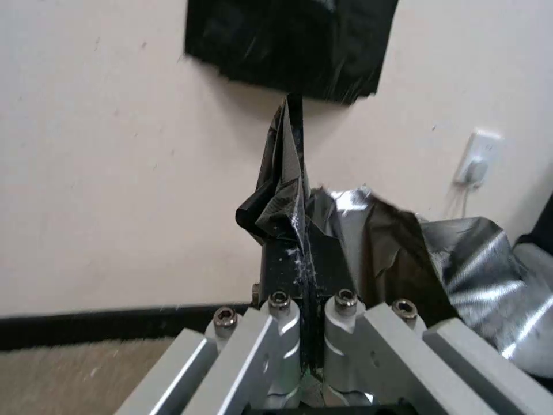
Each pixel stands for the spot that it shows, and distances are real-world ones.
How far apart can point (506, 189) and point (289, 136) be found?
2.431 ft

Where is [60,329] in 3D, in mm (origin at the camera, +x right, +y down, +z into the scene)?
(-375, 155, 483)

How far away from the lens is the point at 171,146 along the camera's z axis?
430 mm

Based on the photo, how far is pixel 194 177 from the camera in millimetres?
458

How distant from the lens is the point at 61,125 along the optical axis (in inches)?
14.90

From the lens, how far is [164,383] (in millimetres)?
73

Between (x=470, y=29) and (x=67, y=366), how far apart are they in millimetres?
819

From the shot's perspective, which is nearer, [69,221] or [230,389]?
[230,389]

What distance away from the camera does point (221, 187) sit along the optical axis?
477 millimetres

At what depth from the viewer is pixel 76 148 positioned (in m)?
0.394

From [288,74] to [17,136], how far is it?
37.2 centimetres

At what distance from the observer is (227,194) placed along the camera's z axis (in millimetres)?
486

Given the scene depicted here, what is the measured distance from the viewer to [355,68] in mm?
440

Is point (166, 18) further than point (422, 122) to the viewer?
No

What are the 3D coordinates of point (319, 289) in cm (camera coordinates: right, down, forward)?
(1.7, 2.3, 10.9)

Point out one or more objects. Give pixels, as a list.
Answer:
- trash bag [397,242]

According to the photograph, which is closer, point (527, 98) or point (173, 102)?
point (173, 102)

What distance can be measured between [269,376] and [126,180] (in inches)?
16.39
